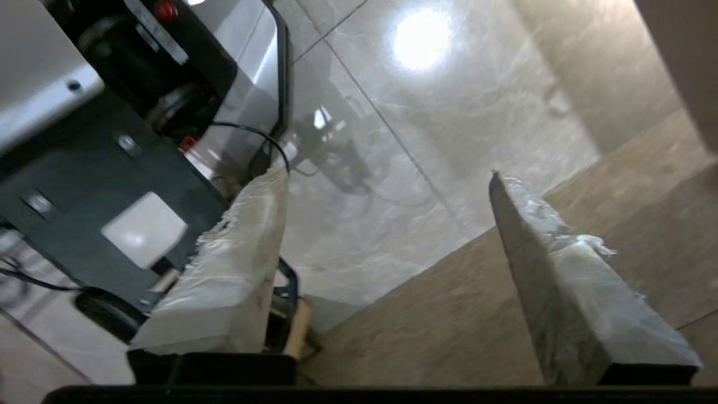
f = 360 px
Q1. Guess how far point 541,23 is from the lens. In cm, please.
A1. 71.5 centimetres

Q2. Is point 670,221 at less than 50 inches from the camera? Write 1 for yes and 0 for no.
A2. 1

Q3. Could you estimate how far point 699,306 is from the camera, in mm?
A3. 433 millimetres

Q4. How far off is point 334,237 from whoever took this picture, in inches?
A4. 35.2 inches

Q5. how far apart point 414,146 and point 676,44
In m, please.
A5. 0.449 metres

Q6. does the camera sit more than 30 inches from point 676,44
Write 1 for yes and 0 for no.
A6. 0

